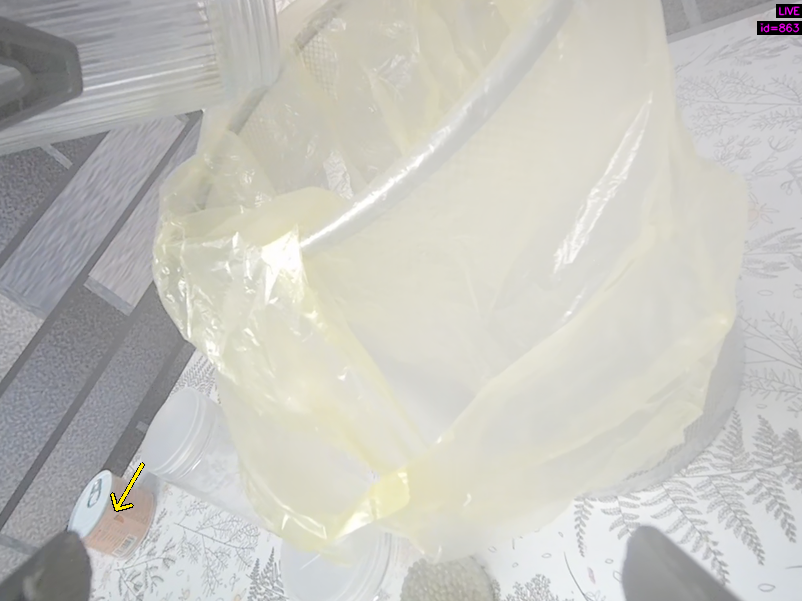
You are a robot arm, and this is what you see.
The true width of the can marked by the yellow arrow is 3.6 in.
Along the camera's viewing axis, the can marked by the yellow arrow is 24.2 in out.
